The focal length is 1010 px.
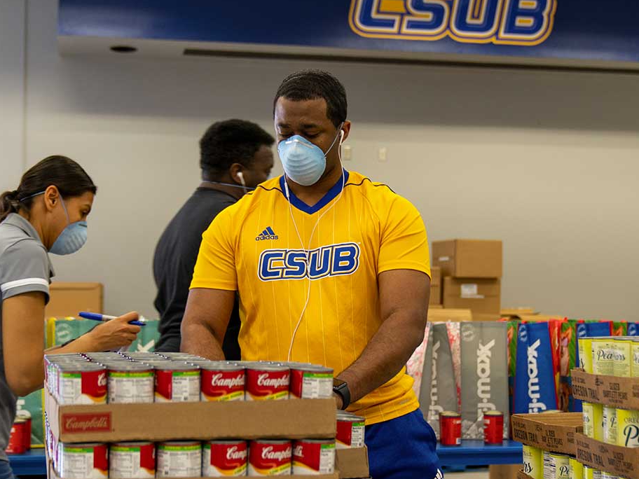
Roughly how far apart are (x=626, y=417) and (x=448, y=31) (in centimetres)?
617

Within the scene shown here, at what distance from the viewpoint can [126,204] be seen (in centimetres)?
798

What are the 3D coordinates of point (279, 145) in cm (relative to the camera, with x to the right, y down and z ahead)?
(-9, -22, 233)

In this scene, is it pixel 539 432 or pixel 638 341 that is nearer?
pixel 638 341

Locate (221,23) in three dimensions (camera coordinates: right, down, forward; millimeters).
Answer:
(-711, -1562, 7371)

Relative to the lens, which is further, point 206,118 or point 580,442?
point 206,118

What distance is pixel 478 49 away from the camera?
7708 millimetres

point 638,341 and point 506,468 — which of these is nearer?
point 638,341

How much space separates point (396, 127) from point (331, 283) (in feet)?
20.6

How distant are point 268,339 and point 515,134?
21.8 feet

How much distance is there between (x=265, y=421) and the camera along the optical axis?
1.58 metres

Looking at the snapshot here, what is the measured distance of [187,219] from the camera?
3.17 metres

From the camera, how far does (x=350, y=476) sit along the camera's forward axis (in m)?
1.85

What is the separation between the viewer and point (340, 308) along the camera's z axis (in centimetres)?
222

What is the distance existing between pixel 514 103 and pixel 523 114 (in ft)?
0.38

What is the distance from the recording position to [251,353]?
2.28 m

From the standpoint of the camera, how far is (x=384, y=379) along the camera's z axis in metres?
2.12

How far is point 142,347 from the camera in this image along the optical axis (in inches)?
163

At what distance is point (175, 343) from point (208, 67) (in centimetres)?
525

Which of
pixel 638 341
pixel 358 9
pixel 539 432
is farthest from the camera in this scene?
pixel 358 9

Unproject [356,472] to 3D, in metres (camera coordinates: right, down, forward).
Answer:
(0.07, 0.43, 1.85)

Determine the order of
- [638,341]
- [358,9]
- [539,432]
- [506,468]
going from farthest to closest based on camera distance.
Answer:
1. [358,9]
2. [506,468]
3. [539,432]
4. [638,341]

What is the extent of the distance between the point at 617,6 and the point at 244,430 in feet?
23.4
